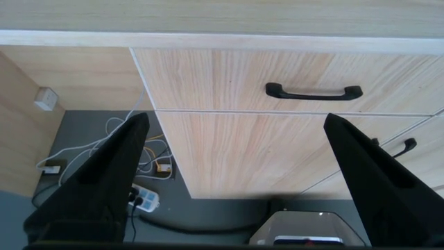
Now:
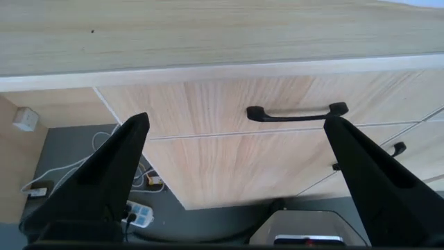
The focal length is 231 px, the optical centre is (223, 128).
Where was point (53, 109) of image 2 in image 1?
[72, 91]
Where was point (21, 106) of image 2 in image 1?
[43, 86]
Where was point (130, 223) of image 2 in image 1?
[136, 207]
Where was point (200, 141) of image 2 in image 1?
[217, 117]
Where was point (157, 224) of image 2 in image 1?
[162, 210]
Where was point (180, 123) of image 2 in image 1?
[202, 96]
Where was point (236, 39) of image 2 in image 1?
[263, 13]
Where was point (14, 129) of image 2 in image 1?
[35, 108]
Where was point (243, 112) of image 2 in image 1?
[262, 89]
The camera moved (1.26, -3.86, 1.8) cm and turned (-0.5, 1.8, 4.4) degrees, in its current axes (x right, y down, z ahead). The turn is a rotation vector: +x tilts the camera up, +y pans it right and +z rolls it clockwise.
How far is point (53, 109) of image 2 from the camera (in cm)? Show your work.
In image 1: (72, 91)
Lens distortion: small
Corrected for the turn = (72, 91) rotated by (0.5, -1.8, -4.4) degrees = (59, 100)
Parallax in y = 100 - 109 = -9 px, too small to triangulate
Depth by eye ≈ 94.7 cm
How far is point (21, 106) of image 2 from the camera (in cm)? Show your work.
In image 1: (43, 86)
Lens distortion: small
Corrected for the turn = (43, 86) rotated by (0.5, -1.8, -4.4) degrees = (28, 97)
Parallax in y = 97 - 106 = -9 px, too small to triangulate
Depth by eye ≈ 91.7 cm
